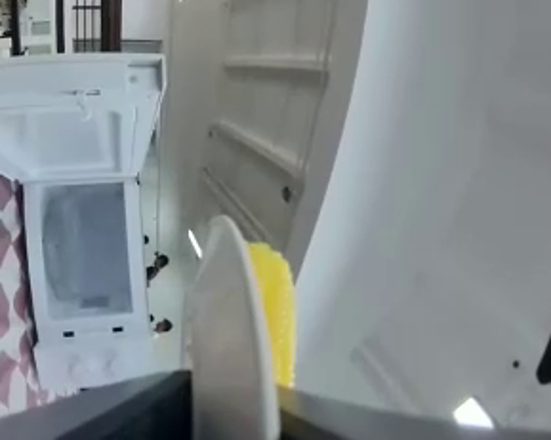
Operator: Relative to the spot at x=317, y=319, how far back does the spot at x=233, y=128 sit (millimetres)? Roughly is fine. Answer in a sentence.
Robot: Along the optical axis, the spot at x=233, y=128 lies beyond the spot at x=317, y=319 by 2643 millimeters.
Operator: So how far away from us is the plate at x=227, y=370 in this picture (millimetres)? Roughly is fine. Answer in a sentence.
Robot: Along the camera's viewing axis, the plate at x=227, y=370 is 89 millimeters out.
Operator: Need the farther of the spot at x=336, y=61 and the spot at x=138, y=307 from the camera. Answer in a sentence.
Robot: In terms of distance to the camera, between the spot at x=336, y=61 and the spot at x=138, y=307 the larger belongs to the spot at x=336, y=61.
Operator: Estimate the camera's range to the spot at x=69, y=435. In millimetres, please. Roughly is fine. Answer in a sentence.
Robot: The depth of the spot at x=69, y=435 is 47 millimeters.
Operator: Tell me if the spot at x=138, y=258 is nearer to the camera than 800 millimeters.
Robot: Yes
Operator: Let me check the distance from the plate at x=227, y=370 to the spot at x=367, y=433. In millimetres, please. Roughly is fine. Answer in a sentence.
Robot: The vector from the plate at x=227, y=370 to the spot at x=367, y=433 has a length of 47 millimeters.
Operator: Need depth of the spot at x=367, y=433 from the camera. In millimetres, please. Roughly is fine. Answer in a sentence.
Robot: The range from the camera to the spot at x=367, y=433 is 65 millimeters.
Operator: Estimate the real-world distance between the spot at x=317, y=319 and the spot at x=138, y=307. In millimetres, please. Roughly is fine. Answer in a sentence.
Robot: The straight-line distance between the spot at x=317, y=319 and the spot at x=138, y=307 is 2278 millimeters.
